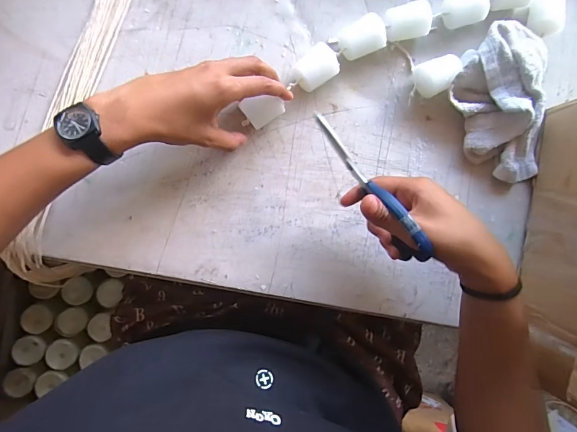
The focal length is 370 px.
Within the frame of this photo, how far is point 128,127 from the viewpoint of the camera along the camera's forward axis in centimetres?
30.2

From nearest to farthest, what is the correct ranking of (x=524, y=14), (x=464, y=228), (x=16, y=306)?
(x=464, y=228)
(x=524, y=14)
(x=16, y=306)

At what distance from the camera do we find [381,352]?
0.50m

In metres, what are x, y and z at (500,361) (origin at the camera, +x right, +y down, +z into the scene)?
(0.189, 0.129, 0.331)

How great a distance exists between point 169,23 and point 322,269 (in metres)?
0.32

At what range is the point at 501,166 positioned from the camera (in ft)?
1.41

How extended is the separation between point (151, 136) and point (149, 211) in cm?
11.1

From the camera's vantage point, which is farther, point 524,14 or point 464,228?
point 524,14

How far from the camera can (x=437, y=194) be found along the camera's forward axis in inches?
12.77

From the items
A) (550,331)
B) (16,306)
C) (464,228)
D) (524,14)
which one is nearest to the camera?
(464,228)

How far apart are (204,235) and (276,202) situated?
86 millimetres

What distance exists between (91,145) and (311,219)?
22.8cm

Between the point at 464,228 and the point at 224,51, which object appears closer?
the point at 464,228

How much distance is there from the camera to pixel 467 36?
44.2 centimetres

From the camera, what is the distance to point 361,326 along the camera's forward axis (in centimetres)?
50.4

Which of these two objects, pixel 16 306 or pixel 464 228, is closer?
pixel 464 228

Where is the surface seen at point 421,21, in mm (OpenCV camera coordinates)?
(149, -219, 403)

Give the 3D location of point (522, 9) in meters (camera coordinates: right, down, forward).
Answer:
(0.293, -0.258, 0.442)

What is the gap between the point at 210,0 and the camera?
1.343ft

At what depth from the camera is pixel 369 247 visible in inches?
16.81

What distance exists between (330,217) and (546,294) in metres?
0.24

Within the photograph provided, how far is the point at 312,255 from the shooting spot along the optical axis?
1.376 ft

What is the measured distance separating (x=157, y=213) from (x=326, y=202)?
0.19m
